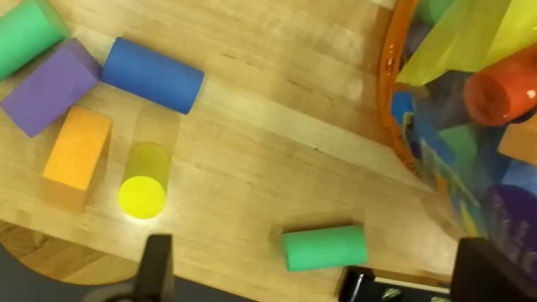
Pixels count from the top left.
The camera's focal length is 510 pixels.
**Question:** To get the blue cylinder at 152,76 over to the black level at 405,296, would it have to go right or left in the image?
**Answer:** right

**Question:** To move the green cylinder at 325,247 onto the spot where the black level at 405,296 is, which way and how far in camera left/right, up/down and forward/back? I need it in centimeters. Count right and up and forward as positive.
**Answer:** [9.1, -5.3, 4.9]

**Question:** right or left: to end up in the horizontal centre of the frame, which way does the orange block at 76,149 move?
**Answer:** right

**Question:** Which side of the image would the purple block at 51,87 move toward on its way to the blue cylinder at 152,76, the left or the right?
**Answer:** right

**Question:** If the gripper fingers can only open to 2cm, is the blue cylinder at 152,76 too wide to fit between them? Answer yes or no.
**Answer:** yes

